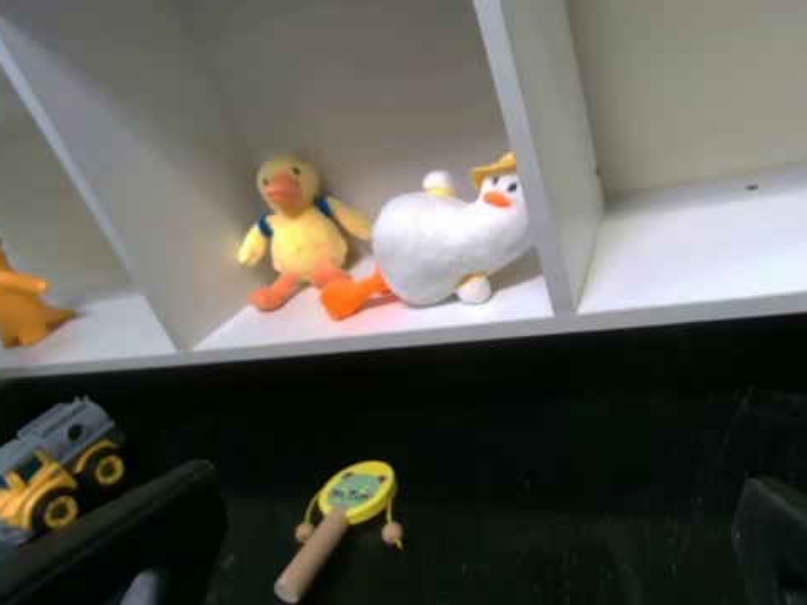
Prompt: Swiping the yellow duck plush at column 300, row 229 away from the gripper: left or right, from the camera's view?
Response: left

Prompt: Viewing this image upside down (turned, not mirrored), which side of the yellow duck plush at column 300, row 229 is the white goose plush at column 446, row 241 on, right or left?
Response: left

